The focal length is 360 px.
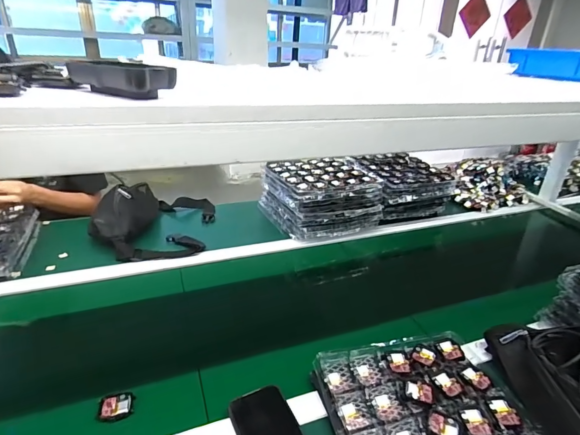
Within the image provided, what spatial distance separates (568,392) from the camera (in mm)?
464

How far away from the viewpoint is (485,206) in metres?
1.182

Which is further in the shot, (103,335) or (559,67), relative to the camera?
(559,67)

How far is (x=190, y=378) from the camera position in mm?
563

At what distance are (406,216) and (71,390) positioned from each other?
95.4 centimetres

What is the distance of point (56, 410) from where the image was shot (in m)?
0.501

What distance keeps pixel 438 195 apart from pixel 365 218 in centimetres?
26.4

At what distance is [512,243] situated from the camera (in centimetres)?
127.5

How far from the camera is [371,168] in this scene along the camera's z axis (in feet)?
3.635

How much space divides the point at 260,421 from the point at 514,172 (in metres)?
1.553

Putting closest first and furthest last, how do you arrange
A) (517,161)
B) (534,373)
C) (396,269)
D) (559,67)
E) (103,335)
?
(534,373) → (103,335) → (559,67) → (396,269) → (517,161)

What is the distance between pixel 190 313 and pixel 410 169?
0.779 meters

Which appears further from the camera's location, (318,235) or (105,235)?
(318,235)

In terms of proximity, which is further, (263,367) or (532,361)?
(263,367)

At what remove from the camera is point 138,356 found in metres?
0.806

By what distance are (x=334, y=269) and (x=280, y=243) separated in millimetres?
260

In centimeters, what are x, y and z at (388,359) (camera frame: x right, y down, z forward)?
(15.7, 22.7, 57.5)

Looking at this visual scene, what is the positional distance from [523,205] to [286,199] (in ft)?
2.767

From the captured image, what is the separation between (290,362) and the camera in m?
0.591

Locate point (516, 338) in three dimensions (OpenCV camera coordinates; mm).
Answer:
(365, 195, 581)

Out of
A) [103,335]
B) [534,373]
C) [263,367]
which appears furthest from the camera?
[103,335]

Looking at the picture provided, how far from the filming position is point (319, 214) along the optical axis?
93.8 centimetres

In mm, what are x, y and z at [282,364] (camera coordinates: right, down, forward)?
(-12, 241, 590)
